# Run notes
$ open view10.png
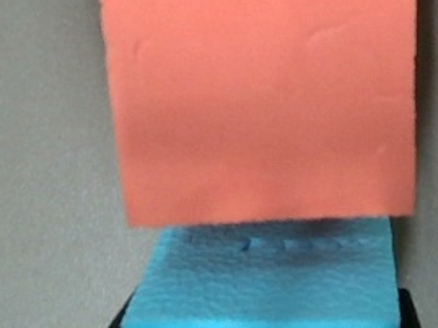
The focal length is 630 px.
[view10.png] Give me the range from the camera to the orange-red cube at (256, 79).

0.123 metres.

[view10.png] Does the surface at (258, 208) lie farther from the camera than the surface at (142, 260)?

Nope.

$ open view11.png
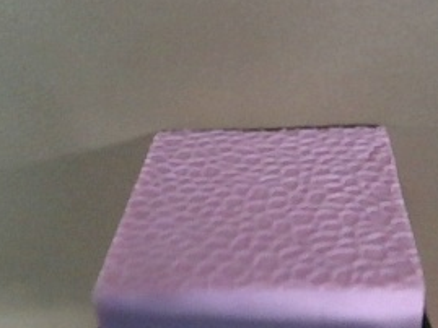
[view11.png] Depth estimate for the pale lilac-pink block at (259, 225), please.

0.129 metres.

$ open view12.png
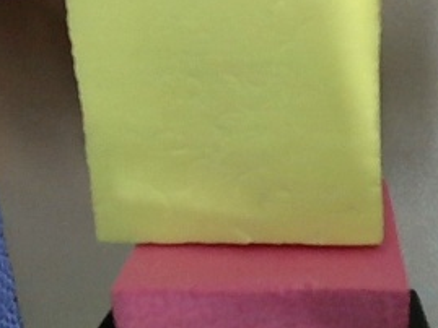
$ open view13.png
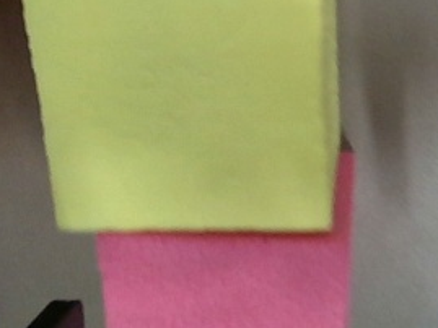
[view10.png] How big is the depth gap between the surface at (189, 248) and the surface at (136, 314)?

0.023 metres.

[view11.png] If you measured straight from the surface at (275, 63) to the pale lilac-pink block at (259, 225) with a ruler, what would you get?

0.041 metres.

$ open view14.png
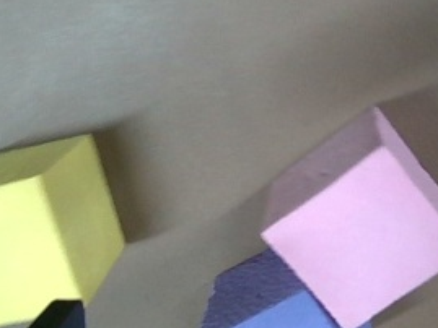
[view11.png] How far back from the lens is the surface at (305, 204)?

0.134 metres.

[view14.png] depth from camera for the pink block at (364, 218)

0.257 metres.

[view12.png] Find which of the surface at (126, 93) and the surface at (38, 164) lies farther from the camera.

The surface at (38, 164).

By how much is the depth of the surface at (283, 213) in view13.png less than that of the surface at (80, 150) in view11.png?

0.031 metres.

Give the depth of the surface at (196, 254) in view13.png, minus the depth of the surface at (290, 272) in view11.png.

0.033 metres.

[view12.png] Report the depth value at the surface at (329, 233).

0.137 metres.

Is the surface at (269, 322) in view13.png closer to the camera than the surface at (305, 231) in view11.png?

Nope.

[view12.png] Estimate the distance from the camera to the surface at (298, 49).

0.119 metres.

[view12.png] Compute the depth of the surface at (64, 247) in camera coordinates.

0.225 metres.

